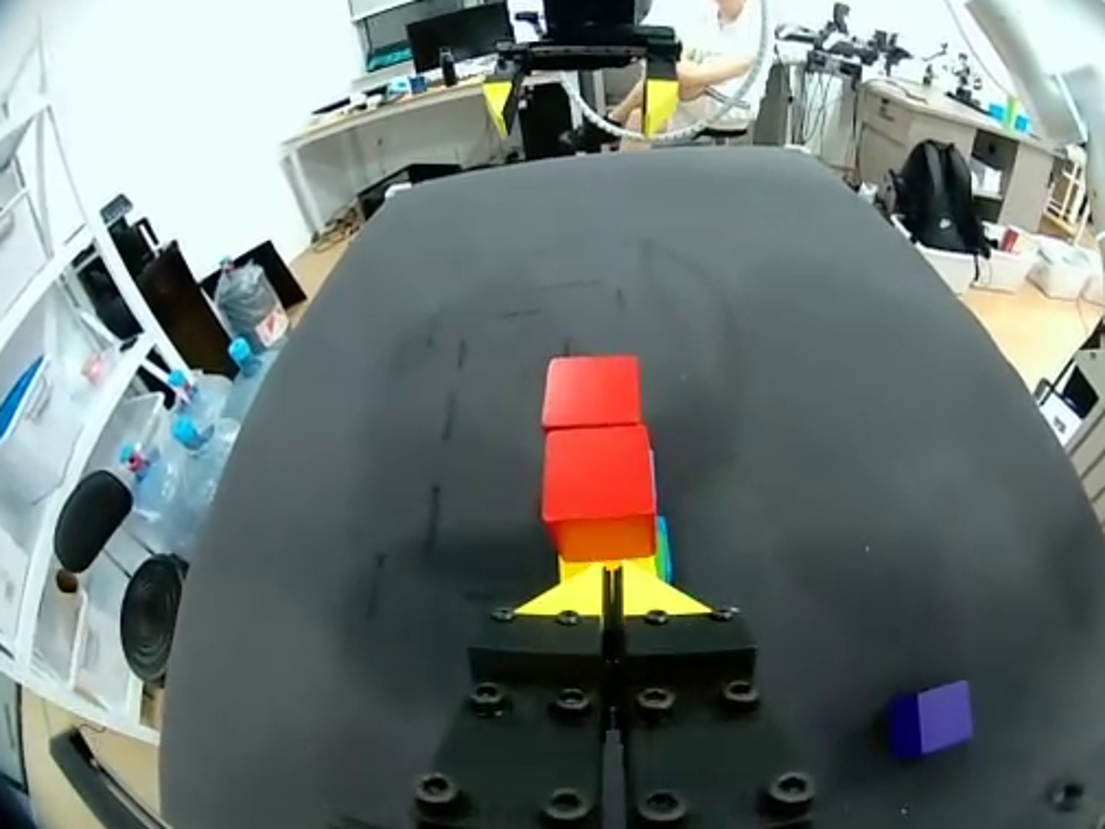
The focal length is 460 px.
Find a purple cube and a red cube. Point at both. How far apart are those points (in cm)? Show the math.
Purple cube: pixel (931, 720), depth ≈ 12.3 cm
Red cube: pixel (600, 493), depth ≈ 12.5 cm
Difference across the image ≈ 18.1 cm
Depth difference = 12.5 − 12.3 = 0.2 cm
Straight-line distance = √(difference across the image² + depth difference²) = √(18.1² + 0.2²) = 18.1 cm
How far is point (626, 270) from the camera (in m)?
0.411
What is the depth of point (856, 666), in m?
0.173
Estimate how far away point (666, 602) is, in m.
0.084
